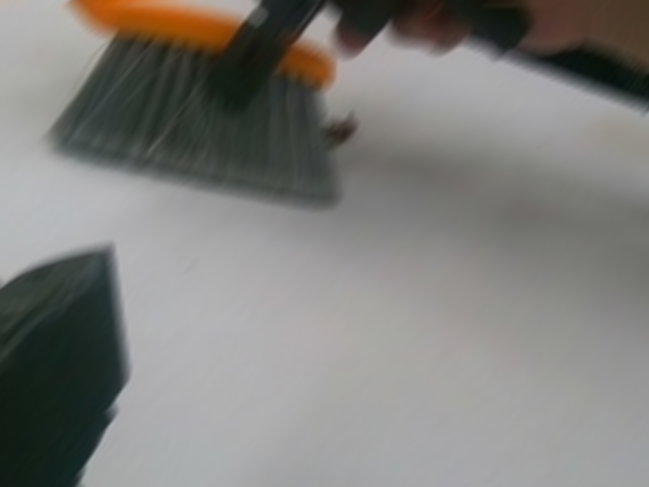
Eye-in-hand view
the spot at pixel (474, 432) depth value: 0.21 m
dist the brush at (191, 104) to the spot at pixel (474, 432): 0.20 m
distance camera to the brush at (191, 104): 0.30 m
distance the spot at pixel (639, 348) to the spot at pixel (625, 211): 0.13 m
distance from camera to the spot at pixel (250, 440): 0.19 m
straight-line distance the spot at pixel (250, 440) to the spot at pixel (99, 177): 0.16 m
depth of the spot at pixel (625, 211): 0.37 m
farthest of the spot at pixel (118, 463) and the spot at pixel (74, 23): the spot at pixel (74, 23)
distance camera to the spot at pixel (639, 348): 0.27 m
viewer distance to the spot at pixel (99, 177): 0.30 m
